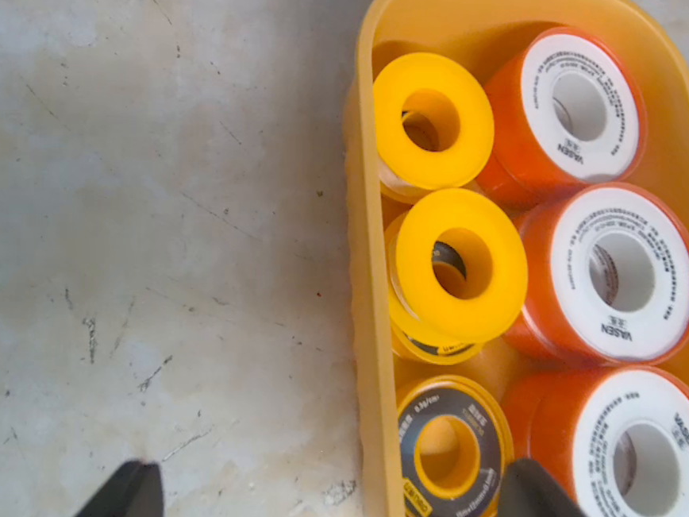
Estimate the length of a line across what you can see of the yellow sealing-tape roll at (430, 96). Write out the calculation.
Actual size ≈ 5.6 cm
Opposite edges: (426, 52), (440, 188)
Size in the image = √((440 - 426)² + (188 - 52)²) = 137 px
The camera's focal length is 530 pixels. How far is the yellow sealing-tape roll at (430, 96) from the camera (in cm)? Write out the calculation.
Depth = focal length · actual size / size in the image = 530 · 5.6 / 137 = 21.7 cm
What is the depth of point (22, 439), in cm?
19.9
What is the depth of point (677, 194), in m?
0.245
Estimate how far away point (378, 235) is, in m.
0.185
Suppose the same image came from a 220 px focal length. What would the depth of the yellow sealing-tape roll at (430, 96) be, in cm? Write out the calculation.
Depth = focal length · actual size / size in the image = 220 · 5.6 / 137 = 9.0 cm
